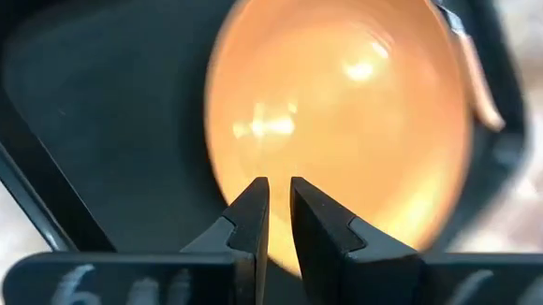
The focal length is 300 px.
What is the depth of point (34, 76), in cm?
17.5
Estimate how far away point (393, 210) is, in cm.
27.1
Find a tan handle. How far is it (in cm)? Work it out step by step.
Pixel: (482, 102)
Opposite edges: (456, 31), (494, 130)
Span in pixels = √((494 − 456)² + (130 − 31)²) = 106 px
Physical span ≈ 11.9 cm
Distance from the camera = focal length × physical span / span in pixels = 300 × 11.9 / 106 = 33.7 cm
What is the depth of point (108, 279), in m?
0.04
